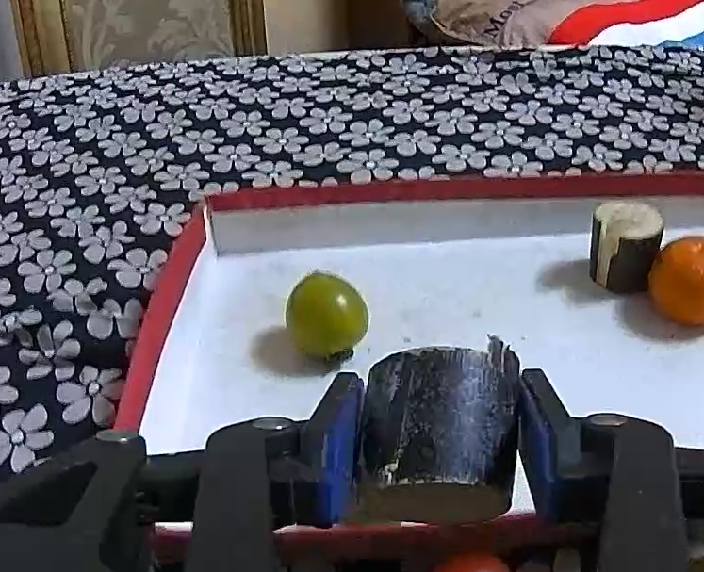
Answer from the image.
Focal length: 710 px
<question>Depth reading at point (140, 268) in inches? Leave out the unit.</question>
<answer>14.4</answer>
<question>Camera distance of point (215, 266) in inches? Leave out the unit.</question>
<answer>14.1</answer>
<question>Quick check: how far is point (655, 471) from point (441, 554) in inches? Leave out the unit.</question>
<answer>5.6</answer>
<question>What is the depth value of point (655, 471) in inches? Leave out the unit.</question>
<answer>3.4</answer>
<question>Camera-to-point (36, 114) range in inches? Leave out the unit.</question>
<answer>21.6</answer>
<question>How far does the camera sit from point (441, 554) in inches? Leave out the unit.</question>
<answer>8.4</answer>
